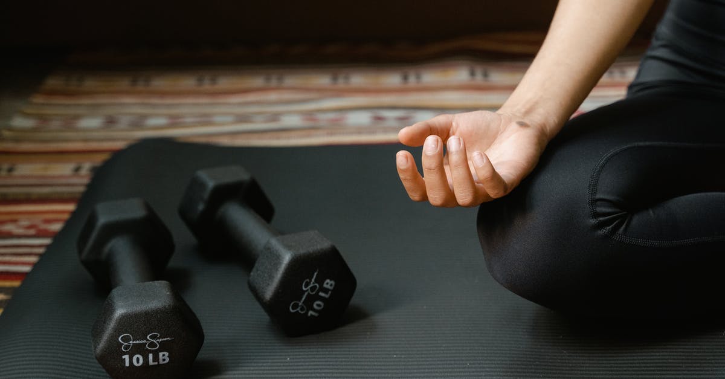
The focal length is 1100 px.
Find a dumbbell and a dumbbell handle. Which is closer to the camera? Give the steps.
Dumbbell: at (275, 258), depth ≈ 85.8 cm
Dumbbell handle: at (244, 228), depth ≈ 95.1 cm
Depths: 85.8 < 95.1
Answer: dumbbell
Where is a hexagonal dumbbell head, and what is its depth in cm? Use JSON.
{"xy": [302, 282], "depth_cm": 85.2}
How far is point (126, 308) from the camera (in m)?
0.795
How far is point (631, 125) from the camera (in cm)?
86.1
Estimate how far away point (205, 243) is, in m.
1.002
